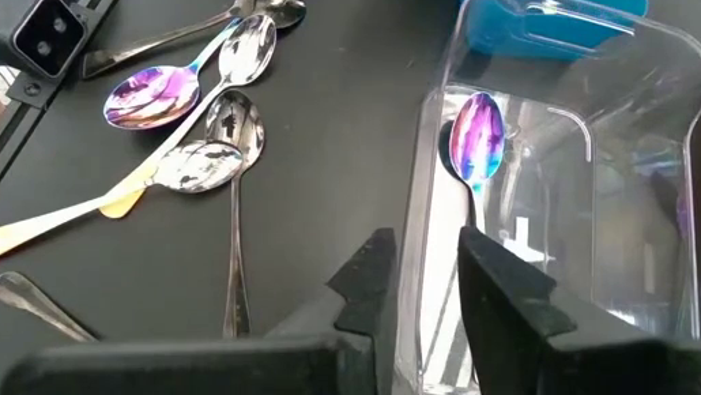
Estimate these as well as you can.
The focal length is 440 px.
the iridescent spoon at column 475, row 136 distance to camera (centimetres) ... 31.2
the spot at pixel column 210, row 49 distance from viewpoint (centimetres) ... 32.0
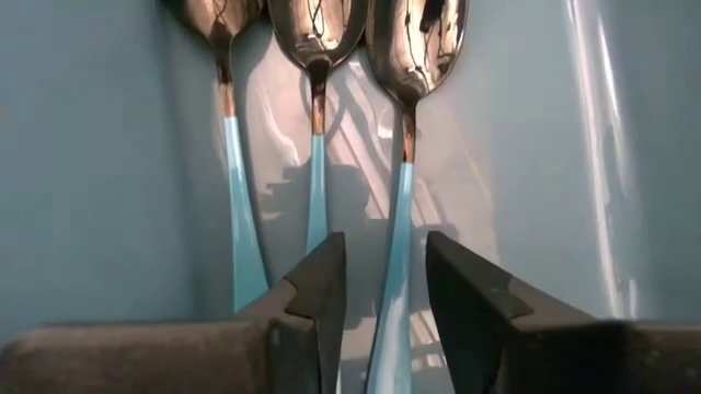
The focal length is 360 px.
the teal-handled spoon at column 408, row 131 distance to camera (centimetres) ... 12.3
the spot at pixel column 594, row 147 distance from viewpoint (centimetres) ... 13.6
